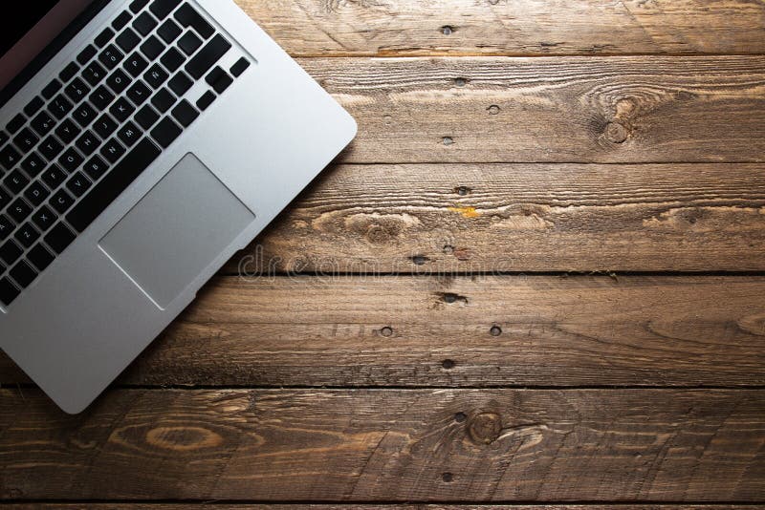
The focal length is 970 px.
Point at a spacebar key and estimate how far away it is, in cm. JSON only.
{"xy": [113, 184], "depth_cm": 79.2}
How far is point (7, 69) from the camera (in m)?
0.777
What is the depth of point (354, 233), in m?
0.854
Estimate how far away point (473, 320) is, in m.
0.851
